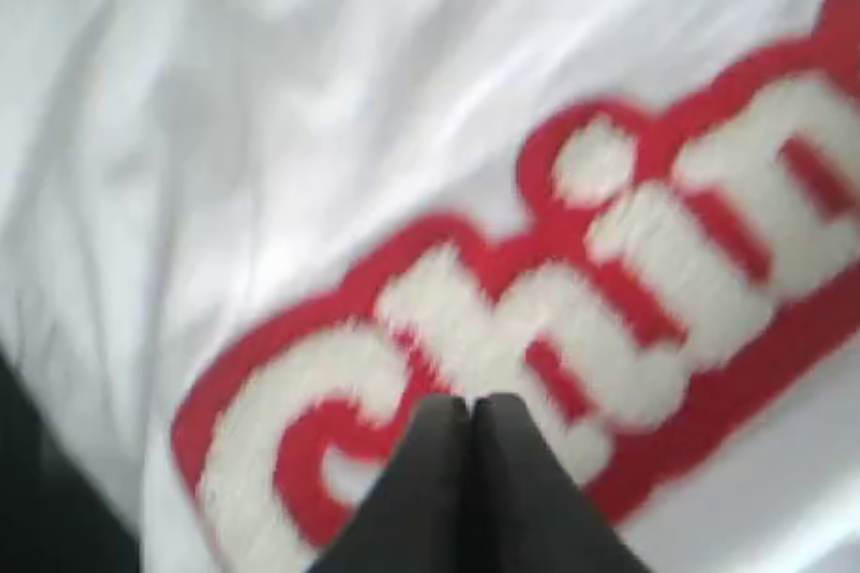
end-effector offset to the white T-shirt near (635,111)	right by 2 in, up by 1 in, forward by 5 in
